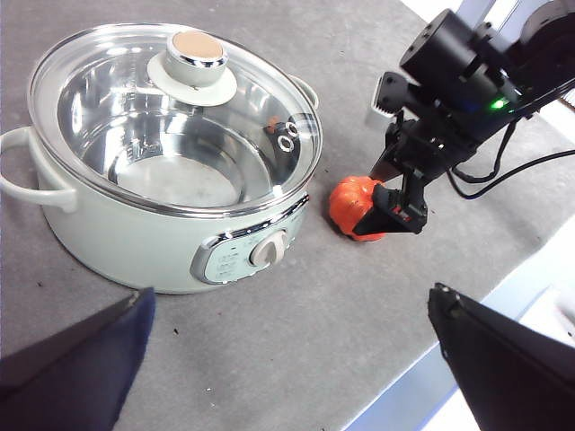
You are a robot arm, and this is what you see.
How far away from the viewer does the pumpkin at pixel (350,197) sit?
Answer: 18.9 inches
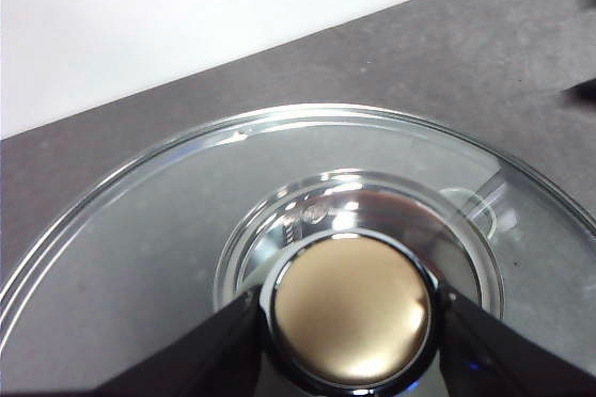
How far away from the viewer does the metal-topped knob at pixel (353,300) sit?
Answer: 4.4 inches
